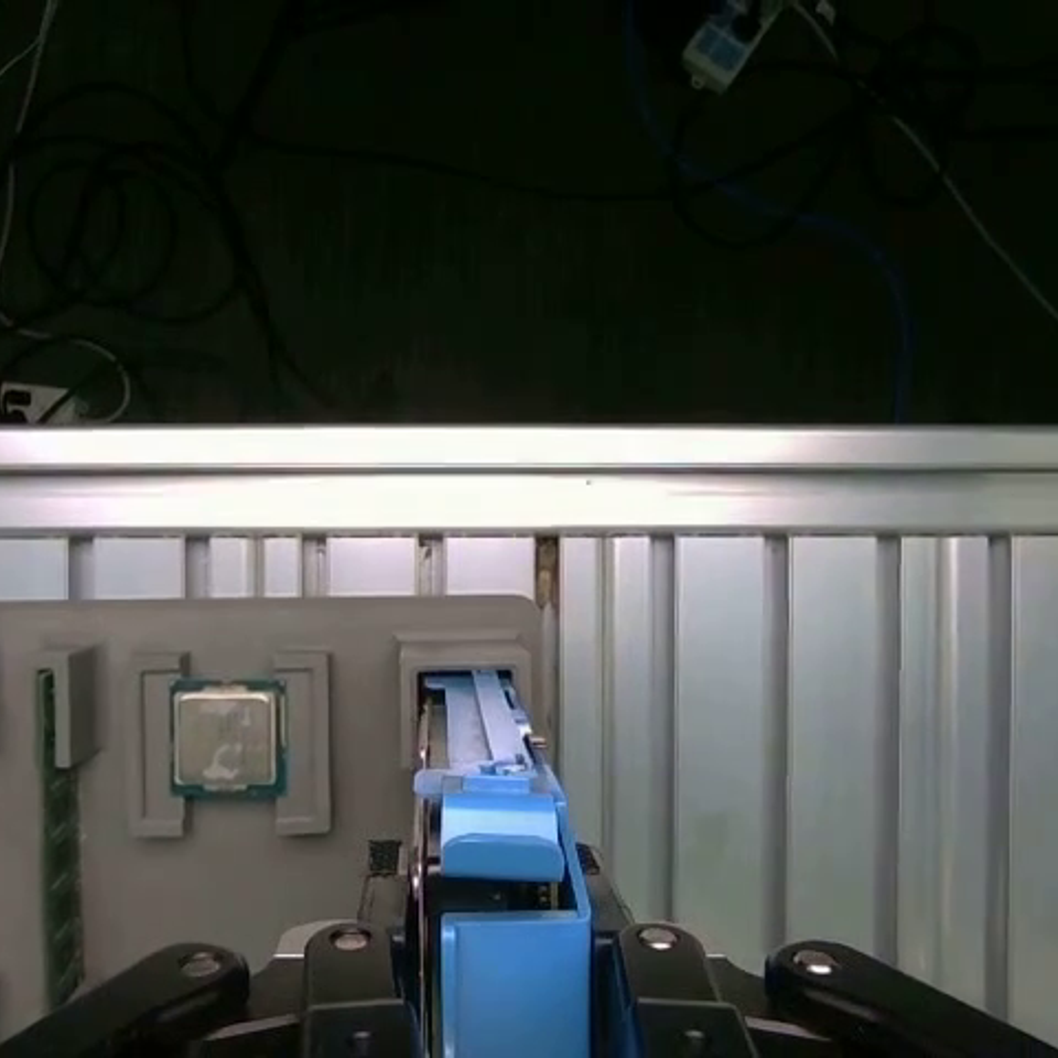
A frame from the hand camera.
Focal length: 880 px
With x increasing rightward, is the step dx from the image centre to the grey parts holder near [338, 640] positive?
no

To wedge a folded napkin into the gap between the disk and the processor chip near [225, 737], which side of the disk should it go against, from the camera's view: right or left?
left

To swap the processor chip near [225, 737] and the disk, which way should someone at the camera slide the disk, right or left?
left

